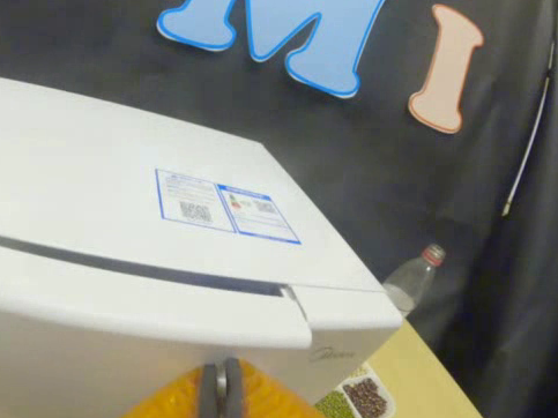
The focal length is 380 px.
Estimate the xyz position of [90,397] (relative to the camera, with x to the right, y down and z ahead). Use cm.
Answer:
(-8.3, 10.3, 13.6)

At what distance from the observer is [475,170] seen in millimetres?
812

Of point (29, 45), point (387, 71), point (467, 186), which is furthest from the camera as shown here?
point (467, 186)

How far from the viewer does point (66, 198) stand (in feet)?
0.514

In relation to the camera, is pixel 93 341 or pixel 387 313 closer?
pixel 93 341

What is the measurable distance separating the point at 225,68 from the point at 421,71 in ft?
1.287

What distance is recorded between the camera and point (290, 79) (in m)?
0.551

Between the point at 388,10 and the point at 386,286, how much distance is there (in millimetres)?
523

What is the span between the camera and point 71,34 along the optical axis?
0.373 metres

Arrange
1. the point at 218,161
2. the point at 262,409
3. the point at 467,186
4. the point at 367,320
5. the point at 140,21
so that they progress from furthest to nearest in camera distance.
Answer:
the point at 467,186 > the point at 140,21 > the point at 218,161 > the point at 367,320 > the point at 262,409

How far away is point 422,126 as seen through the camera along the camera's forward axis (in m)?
0.698

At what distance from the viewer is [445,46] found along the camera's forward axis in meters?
0.641

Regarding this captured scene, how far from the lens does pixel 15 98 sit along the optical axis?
0.767 feet

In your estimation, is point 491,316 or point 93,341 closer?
point 93,341

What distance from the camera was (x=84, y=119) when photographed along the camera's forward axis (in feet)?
0.838

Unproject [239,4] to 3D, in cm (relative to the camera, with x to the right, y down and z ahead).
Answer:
(-4.5, -34.1, 46.3)

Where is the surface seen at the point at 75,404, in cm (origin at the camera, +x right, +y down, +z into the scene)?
(-9.4, 11.2, 13.7)

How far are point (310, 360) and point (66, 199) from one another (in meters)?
0.152

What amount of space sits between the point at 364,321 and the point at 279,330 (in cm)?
5.5

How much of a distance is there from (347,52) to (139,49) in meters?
0.338

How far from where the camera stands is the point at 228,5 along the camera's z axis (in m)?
0.453

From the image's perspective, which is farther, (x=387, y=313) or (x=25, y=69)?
(x=25, y=69)

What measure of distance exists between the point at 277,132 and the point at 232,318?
48.5cm
